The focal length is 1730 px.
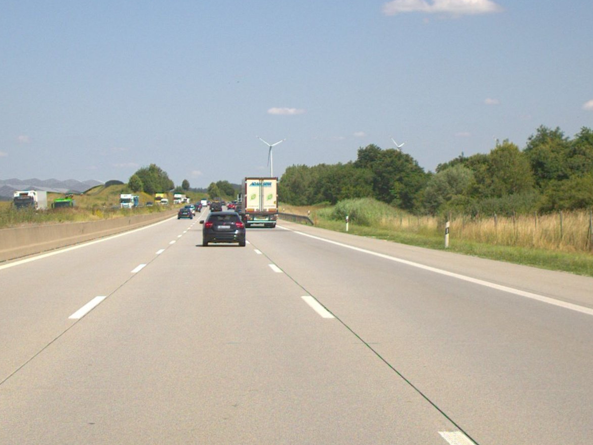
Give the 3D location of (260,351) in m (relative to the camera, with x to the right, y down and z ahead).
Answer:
(-0.38, 1.37, 18.43)

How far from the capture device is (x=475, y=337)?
20.4 metres

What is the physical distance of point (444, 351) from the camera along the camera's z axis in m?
18.6

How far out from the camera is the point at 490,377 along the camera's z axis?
15.7 metres

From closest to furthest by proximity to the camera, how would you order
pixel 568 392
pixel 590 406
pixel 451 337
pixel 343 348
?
1. pixel 590 406
2. pixel 568 392
3. pixel 343 348
4. pixel 451 337

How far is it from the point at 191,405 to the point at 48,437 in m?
2.15

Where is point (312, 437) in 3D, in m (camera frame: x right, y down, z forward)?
(0.11, 1.43, 11.59)

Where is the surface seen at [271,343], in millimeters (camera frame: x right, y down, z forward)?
(-285, 1352, 19352)

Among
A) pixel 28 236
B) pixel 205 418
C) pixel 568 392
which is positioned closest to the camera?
pixel 205 418

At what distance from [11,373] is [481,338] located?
6.66m

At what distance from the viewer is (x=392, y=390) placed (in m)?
14.6

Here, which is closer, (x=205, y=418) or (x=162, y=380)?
(x=205, y=418)

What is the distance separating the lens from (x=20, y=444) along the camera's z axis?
1113 cm

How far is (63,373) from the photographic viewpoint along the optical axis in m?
15.9

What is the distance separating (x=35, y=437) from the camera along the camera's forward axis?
11.5 m

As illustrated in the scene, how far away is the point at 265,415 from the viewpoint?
1276 cm

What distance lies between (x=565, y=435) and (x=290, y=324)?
445 inches

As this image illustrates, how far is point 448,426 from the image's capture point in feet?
40.2

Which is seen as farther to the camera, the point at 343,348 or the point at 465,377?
the point at 343,348

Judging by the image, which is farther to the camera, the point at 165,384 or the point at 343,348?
the point at 343,348

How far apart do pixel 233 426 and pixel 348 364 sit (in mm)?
5001

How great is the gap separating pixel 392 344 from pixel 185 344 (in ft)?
7.59

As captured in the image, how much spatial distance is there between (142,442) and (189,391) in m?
3.13
